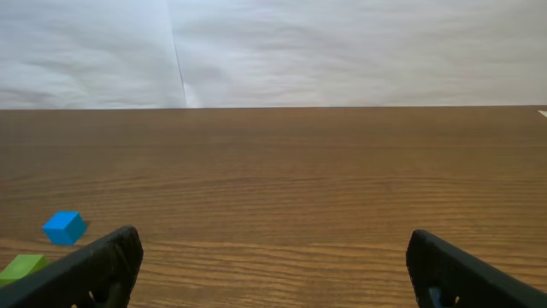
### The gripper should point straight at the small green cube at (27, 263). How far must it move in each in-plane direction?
0.235 metres to the left, 0.142 metres down

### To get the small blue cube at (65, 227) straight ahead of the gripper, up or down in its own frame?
down

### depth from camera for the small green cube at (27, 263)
approx. 0.265 metres

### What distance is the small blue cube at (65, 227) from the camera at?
approx. 0.309 metres

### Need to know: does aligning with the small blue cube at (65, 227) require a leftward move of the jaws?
yes

